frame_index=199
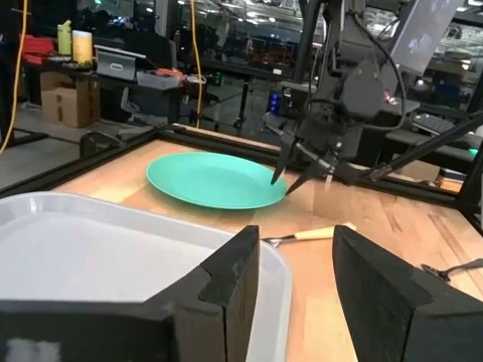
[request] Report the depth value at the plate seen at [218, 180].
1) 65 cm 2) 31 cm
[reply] 1
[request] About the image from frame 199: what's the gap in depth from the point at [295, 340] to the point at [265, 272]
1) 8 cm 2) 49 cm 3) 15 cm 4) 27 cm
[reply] 1
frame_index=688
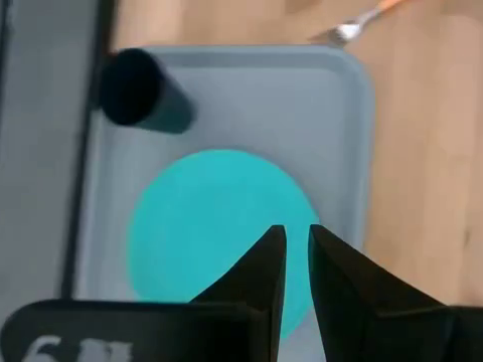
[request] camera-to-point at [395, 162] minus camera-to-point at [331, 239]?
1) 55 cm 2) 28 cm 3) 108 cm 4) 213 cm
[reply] 2
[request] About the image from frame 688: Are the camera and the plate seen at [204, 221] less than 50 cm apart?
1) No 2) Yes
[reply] 2
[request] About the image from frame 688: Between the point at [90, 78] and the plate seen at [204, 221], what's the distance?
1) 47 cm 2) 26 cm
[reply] 2
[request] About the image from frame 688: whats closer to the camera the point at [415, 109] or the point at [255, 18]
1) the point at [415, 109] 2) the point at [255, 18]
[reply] 1
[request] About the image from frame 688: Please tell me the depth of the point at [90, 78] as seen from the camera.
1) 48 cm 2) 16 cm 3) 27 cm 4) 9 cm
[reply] 1
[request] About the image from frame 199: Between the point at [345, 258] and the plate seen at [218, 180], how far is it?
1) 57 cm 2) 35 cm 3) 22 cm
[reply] 1
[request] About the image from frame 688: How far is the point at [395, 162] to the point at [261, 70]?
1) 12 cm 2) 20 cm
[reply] 2
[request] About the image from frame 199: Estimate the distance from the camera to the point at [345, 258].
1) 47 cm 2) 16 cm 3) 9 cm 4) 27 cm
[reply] 3
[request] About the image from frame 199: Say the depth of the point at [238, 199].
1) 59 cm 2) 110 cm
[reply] 1
